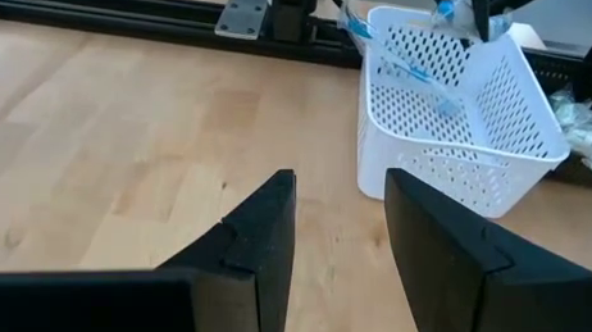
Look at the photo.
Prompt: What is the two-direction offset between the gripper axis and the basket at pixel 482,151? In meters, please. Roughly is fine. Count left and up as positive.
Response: -0.11, -0.07

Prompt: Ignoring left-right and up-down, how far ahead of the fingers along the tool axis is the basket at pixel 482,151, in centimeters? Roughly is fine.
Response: 16

